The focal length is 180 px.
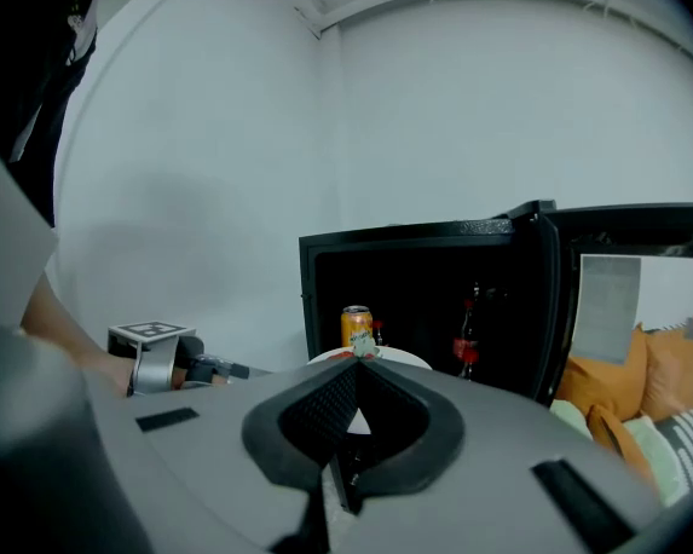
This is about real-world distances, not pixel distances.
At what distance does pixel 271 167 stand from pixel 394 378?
0.770 metres

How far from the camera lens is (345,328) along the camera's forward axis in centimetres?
33.3

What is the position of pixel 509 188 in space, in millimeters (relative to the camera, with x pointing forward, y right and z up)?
(442, 546, 302)

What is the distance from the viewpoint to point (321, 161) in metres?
0.813

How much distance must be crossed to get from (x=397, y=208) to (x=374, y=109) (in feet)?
1.659

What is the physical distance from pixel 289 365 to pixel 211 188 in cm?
68.3

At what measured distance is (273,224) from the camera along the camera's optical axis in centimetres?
63.8

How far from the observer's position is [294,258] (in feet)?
2.345

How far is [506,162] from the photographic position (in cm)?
43.0

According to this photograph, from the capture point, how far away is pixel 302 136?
2.347 ft

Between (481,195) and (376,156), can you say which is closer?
(481,195)

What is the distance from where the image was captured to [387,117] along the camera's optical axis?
0.625m

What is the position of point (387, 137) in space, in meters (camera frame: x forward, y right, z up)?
(0.639, 0.163, 0.586)

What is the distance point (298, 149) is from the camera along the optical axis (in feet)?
2.303

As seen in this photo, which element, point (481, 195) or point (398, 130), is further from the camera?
point (398, 130)

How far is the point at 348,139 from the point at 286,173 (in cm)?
34.0

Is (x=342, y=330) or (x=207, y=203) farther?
(x=207, y=203)

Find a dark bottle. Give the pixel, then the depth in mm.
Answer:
[469,327], 309 mm
